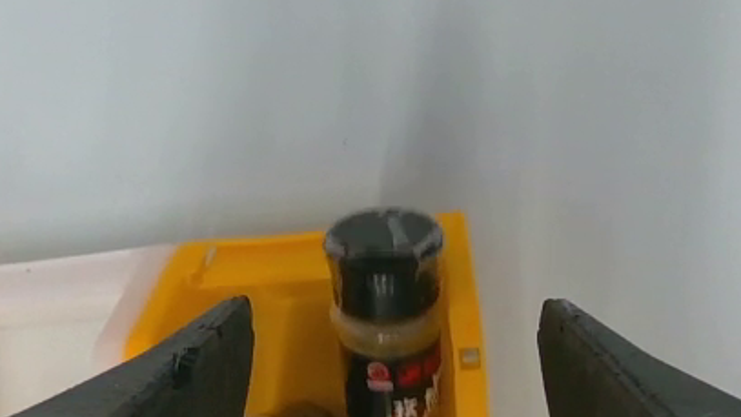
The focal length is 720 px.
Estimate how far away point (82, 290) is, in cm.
30.8
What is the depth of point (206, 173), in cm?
33.2
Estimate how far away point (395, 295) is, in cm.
20.6
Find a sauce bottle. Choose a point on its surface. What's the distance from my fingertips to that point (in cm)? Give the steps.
Where the fingertips would meet: pixel (394, 313), depth: about 14.9 cm
Sauce bottle: pixel (381, 250), depth: about 20.5 cm
Forward = object depth - fingertip depth = 20.5 - 14.9 = 5.6 cm
Right of the fingertips: about -0.4 cm
Down from the fingertips: about -1.2 cm
Total distance = sqrt(forward^2 + right^2 + down^2) = sqrt(5.6^2 + (-0.4)^2 + (-1.2)^2) = 5.7 cm
